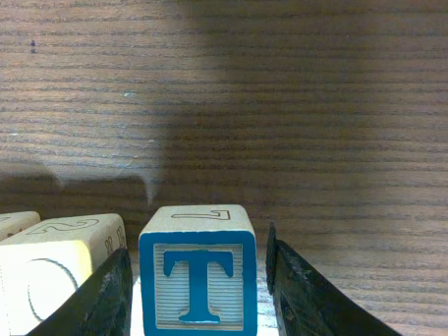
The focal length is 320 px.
The in-plane displacement between the gripper axis and the block seen at column 197, row 238 amounts to 0.001 meters to the right and 0.020 meters up.
